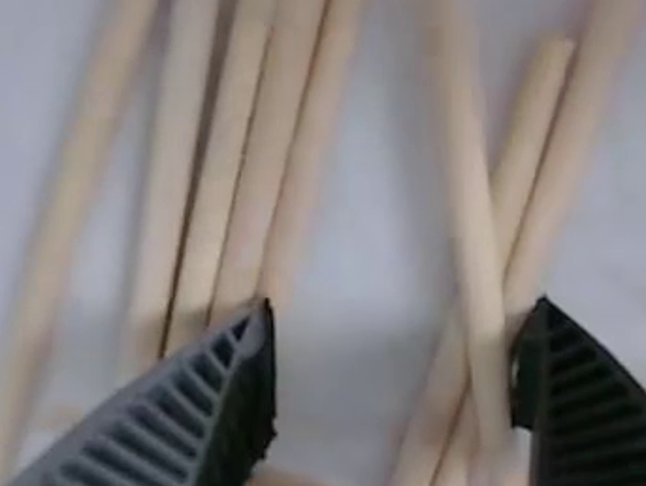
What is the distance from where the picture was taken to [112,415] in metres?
0.103

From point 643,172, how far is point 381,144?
0.125 feet

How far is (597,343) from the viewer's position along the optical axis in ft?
0.363

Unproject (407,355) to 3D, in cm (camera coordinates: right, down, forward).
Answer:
(1.4, 1.8, 13.8)

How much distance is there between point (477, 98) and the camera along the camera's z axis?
120mm

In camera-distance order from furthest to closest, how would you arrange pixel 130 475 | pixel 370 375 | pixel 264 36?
pixel 370 375
pixel 264 36
pixel 130 475

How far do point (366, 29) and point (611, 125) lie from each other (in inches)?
1.48

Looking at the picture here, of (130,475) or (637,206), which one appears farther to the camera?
(637,206)

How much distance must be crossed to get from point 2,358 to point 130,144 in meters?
0.045

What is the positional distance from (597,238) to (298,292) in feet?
0.152

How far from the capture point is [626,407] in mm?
101

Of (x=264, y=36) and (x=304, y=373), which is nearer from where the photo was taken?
(x=264, y=36)

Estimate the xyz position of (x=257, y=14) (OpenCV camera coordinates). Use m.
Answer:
(-0.009, -0.032, 0.115)

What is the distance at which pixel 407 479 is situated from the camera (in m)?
0.145

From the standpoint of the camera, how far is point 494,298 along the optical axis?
0.129 meters

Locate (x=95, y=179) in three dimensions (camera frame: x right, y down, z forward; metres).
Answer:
(-0.034, -0.009, 0.128)

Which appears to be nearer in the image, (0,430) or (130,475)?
(130,475)

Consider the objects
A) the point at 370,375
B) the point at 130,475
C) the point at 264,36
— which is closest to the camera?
the point at 130,475

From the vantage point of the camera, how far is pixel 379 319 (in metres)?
0.135

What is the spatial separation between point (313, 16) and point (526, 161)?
37mm

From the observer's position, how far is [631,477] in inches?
3.62

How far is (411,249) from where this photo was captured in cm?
13.0
